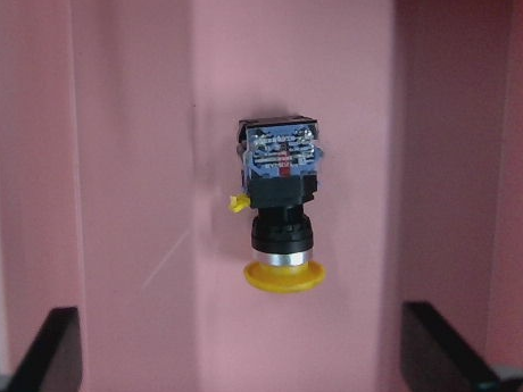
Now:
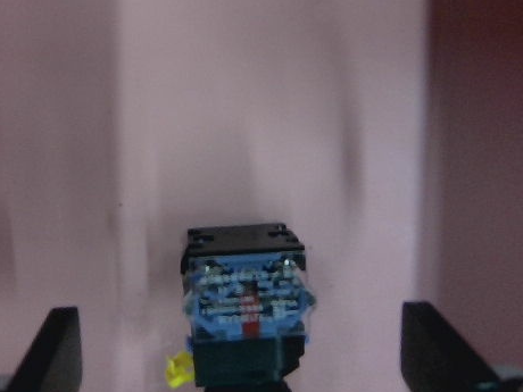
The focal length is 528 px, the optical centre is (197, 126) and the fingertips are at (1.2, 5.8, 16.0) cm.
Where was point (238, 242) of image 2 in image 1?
[275, 121]
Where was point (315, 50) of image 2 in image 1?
[321, 1]
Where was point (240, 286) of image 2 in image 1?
[278, 145]
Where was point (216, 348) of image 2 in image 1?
[263, 183]
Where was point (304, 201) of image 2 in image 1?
[313, 102]
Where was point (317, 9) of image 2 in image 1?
out of view
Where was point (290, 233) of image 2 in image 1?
[306, 117]
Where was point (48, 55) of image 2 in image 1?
[146, 3]
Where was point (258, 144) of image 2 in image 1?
[284, 65]
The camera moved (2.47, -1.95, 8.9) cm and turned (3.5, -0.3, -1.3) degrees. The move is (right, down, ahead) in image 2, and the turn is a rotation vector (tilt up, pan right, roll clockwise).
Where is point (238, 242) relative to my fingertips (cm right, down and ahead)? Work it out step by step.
Same point in image 1: (275, 121)
Lens distortion: small
Without the rotation = (275, 121) rotated by (-3.5, 0.3, 1.3) degrees = (278, 155)
Parallax in y = 155 - 242 = -87 px
Pixels from centre = 155 - 126 = 29 px
Depth = (focal length * move down - pixels from centre * move ahead) / parallax = (528 * (-1.95) - 29 * 8.9) / (-87) = (-1029.6 - 258.1) / (-87) = -1287.7 / (-87) = 14.8 cm
Right of the camera = (x - centre x) * depth / focal length = (238 - 197) * 14.8 / 528 = 1.1 cm
Down from the camera = (y - centre y) * depth / focal length = (242 - 126) * 14.8 / 528 = 3.3 cm
Offset = (right, down, depth) - fingertips = (1.1, 3.3, 14.8) - (1.2, 5.8, 16.0) = (-0.1, -2.5, -1.2) cm
Would the fingertips close on that exact spot? no
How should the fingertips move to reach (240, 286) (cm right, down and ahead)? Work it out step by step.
Same point in image 1: (278, 145)
Lens distortion: small
Without the rotation = (278, 145) rotated by (-3.5, 0.3, 1.3) degrees = (280, 179)
Parallax in y = 179 - 286 = -107 px
Pixels from centre = 179 - 126 = 53 px
Depth = (focal length * move down - pixels from centre * move ahead) / parallax = (528 * (-1.95) - 53 * 8.9) / (-107) = (-1029.6 - 471.7) / (-107) = -1501.3 / (-107) = 14.0 cm
Right of the camera = (x - centre x) * depth / focal length = (240 - 197) * 14.0 / 528 = 1.1 cm
Down from the camera = (y - centre y) * depth / focal length = (286 - 126) * 14.0 / 528 = 4.2 cm
Offset = (right, down, depth) - fingertips = (1.1, 4.2, 14.0) - (1.2, 5.8, 16.0) = (-0.1, -1.6, -2.0) cm
Would the fingertips close on that exact spot? maybe
